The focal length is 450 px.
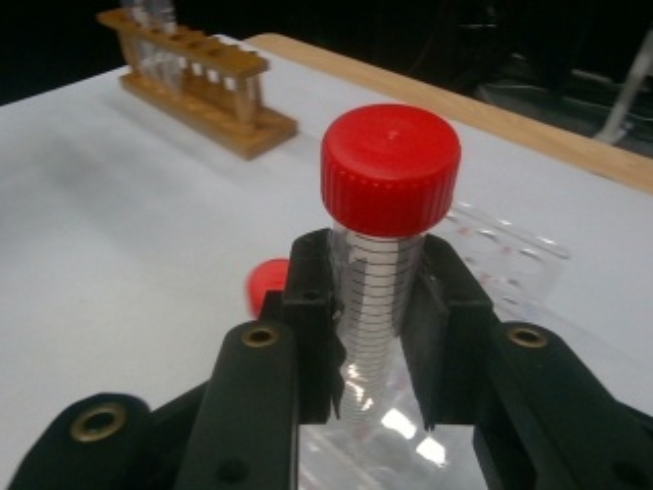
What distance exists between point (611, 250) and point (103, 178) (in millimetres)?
421

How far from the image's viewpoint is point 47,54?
0.88 metres

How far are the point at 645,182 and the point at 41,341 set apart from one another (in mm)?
511

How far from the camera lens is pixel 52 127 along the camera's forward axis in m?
0.47

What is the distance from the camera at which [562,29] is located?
1.54 metres

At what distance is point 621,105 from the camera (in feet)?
4.80

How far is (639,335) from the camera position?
269mm

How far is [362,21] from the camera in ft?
5.03

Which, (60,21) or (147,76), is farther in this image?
(60,21)

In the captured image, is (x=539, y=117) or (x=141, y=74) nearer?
(x=141, y=74)

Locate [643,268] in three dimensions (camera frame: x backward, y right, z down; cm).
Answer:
(-30.9, 22.2, 1.6)

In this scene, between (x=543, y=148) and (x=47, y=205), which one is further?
(x=543, y=148)

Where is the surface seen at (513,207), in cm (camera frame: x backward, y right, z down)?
(-35.9, 15.1, -3.1)

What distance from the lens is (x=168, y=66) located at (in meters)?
0.46

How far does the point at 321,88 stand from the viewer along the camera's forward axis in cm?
52.5

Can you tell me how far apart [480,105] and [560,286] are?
11.92 inches

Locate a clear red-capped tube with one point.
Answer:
[384, 239]

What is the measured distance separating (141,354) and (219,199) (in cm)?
15.2
